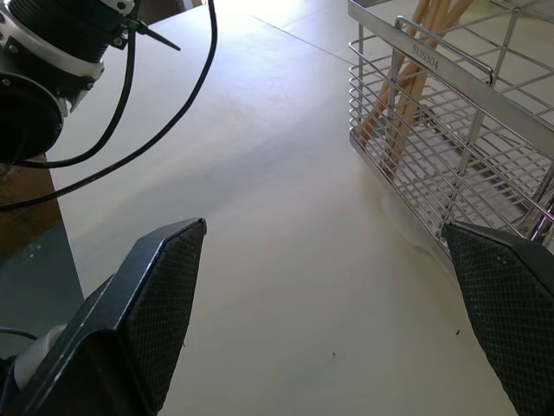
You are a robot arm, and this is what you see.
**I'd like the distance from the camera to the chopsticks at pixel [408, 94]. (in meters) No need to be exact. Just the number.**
0.25

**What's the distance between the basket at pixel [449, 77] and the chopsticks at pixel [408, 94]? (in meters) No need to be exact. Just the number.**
0.10

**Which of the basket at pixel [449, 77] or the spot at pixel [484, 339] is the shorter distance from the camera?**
spot at pixel [484, 339]

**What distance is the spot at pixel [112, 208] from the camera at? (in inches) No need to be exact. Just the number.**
13

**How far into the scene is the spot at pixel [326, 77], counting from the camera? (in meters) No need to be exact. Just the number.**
0.45

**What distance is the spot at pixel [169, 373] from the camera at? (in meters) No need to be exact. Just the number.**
0.07

